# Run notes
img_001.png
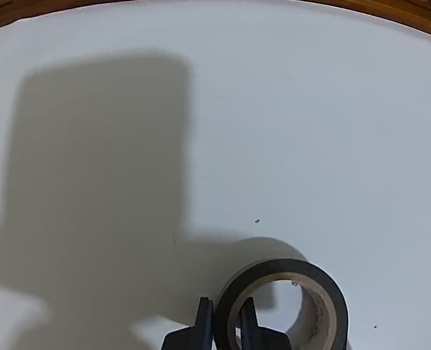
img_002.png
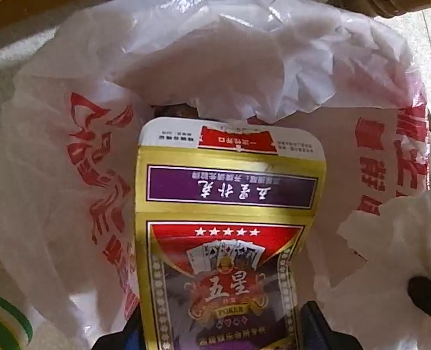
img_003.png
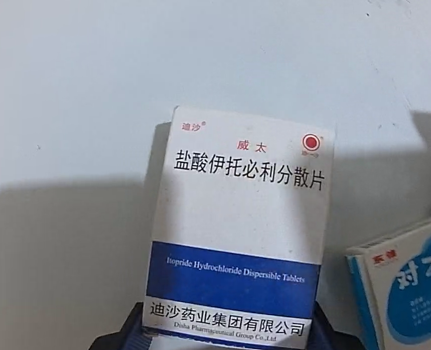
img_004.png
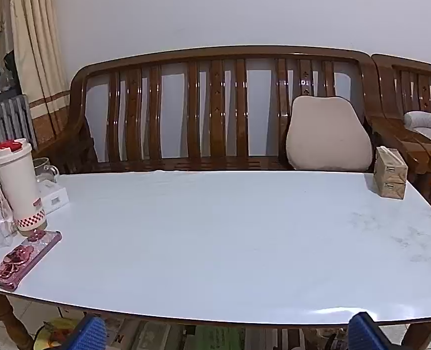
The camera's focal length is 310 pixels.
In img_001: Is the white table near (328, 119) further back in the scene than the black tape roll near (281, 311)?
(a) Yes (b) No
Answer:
a
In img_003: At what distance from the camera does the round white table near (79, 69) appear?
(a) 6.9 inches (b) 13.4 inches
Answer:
a
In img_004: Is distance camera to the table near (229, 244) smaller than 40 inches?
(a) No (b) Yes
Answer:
b
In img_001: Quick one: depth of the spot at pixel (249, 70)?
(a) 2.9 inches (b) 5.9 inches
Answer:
b
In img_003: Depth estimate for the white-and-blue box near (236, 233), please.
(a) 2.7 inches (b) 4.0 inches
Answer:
b
